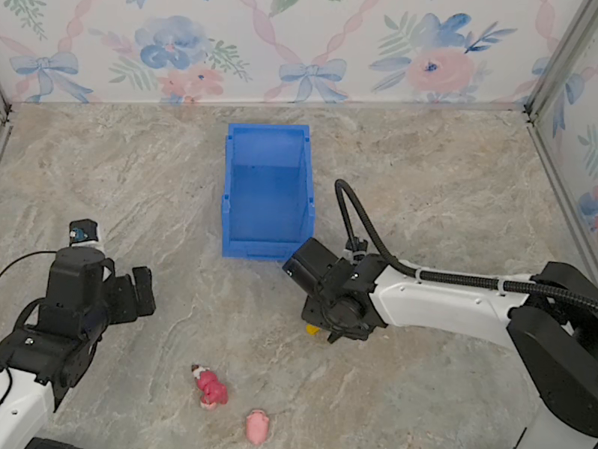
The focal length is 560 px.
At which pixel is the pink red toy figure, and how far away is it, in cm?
(213, 393), 81.9 cm
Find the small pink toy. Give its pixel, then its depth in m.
(258, 425), 0.805 m
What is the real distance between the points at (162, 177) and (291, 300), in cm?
35.3
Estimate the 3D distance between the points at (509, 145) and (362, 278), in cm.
65.4
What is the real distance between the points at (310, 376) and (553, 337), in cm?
46.3
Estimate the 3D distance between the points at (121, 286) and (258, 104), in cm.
62.2
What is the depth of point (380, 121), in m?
1.204
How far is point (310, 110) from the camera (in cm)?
122.5
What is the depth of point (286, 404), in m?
0.841
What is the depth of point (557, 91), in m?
1.183
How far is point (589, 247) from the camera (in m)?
1.062
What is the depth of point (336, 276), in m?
0.728
